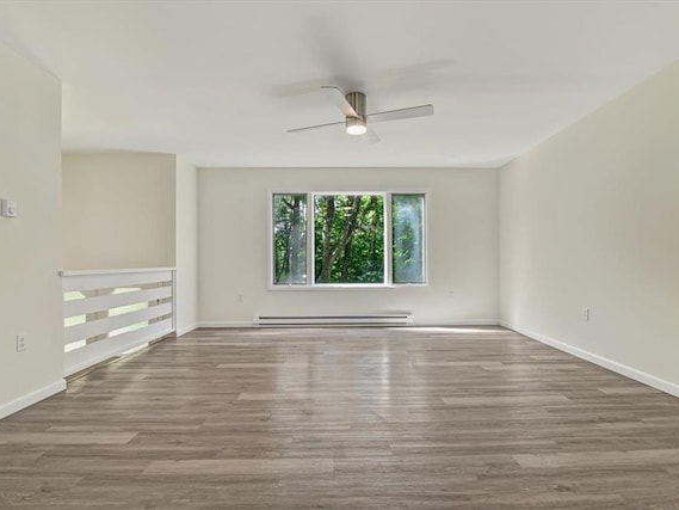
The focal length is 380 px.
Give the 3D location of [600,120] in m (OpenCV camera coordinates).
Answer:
(2.38, -1.23, 3.43)

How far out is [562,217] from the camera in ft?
13.4

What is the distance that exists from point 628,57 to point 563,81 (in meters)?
0.43

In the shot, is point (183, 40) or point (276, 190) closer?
point (183, 40)

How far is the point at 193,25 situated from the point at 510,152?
4.04 metres

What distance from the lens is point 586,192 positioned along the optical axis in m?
3.66

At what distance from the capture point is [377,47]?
8.00 feet

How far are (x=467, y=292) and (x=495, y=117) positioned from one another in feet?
9.40

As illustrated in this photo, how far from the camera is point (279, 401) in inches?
105

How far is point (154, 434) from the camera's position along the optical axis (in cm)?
219

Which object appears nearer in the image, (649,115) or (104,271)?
(649,115)

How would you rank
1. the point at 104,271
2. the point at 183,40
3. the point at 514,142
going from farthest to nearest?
the point at 514,142 > the point at 104,271 > the point at 183,40

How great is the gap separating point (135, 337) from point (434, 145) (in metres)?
3.99

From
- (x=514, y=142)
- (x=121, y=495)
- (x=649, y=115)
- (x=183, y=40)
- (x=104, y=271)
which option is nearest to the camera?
(x=121, y=495)

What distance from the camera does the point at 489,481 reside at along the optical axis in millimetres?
1668

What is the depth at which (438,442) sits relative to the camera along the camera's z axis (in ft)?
6.64

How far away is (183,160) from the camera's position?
5.20 metres

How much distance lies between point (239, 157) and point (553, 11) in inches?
156

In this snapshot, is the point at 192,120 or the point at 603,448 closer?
the point at 603,448

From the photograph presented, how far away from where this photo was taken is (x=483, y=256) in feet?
19.0

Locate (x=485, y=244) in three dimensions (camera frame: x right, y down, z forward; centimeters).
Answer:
(223, -17, 578)

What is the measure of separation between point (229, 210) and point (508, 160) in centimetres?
410

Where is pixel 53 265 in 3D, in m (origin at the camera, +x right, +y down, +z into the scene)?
(-2.12, 0.08, 2.88)
